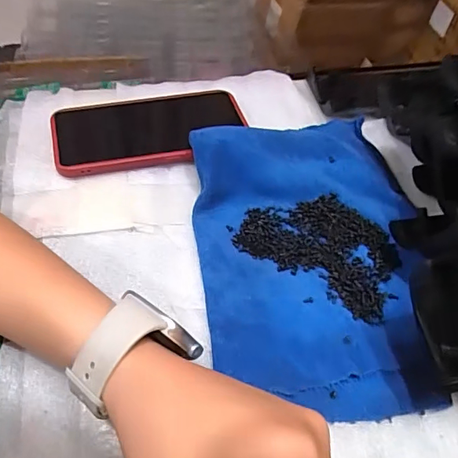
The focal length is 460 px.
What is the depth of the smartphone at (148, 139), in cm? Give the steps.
Edges: (52, 146), (246, 121)
Real span across the line of sight ≈ 16.9 cm
Span in pixels = sqrt((246 - 52)^2 + (146 - 121)^2) = 196 px
Depth = focal length * real span / span in pixels = 460 * 16.9 / 196 = 39.7 cm
